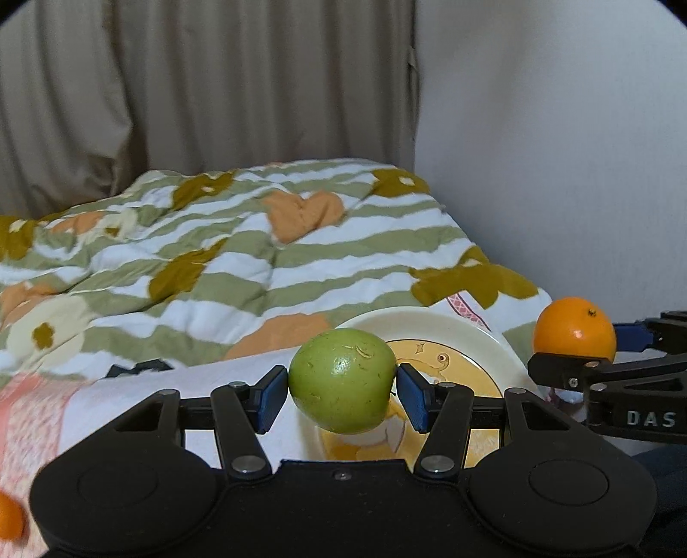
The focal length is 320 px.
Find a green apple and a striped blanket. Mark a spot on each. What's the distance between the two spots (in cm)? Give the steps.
Green apple: pixel (342, 372), depth ≈ 13.1 cm
Striped blanket: pixel (180, 270), depth ≈ 63.0 cm
Gap across the image ≈ 36.5 cm
Depth gap = 63.0 - 13.1 = 49.9 cm
Total distance = √(gap across the image² + depth gap²) = √(36.5² + 49.9²) = 61.8 cm
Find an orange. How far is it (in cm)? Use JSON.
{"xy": [571, 326], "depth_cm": 14.4}
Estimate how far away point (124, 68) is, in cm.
71.8
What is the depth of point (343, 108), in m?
1.155
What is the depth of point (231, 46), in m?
0.837
